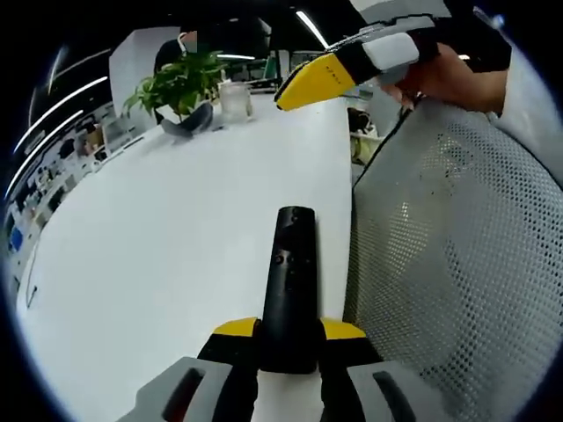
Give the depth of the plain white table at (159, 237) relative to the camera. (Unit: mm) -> 183
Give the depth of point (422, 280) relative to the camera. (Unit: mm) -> 98
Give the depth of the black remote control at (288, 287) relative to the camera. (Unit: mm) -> 116
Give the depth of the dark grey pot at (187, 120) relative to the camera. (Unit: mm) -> 458
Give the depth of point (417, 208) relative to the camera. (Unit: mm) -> 124
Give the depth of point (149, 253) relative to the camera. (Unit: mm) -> 166
